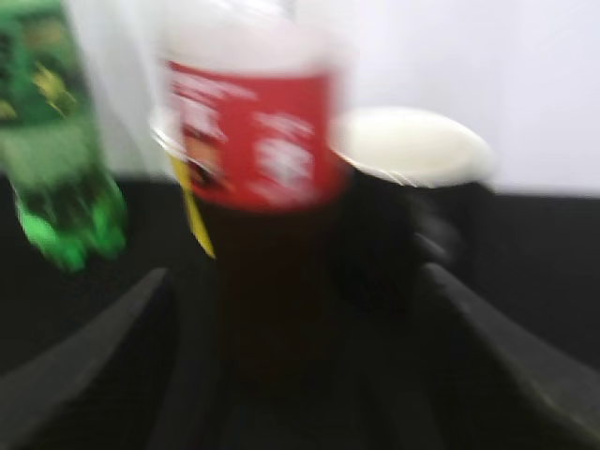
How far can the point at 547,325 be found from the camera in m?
0.288

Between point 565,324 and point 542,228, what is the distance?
0.103 m

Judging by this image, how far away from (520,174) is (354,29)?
20.2cm

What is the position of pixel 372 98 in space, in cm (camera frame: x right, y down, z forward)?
(6.0, -9.3, 39.1)

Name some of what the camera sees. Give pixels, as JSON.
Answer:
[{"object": "cola", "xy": [258, 205]}, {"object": "black cup", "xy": [412, 216]}, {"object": "green soda bottle", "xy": [61, 130]}]

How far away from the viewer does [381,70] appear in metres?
0.377

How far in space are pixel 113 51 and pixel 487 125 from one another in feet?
1.060

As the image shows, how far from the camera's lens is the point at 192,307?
11.83 inches

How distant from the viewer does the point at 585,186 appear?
420 millimetres

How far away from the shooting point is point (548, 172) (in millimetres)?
418

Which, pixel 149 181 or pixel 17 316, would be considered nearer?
pixel 17 316

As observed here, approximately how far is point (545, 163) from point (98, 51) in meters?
0.399

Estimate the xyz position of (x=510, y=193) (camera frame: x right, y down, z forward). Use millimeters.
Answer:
(185, -13, 411)

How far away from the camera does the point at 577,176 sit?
417 millimetres

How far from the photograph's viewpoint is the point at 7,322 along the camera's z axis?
292mm

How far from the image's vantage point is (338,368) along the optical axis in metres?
0.260

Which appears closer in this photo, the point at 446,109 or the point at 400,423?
the point at 400,423
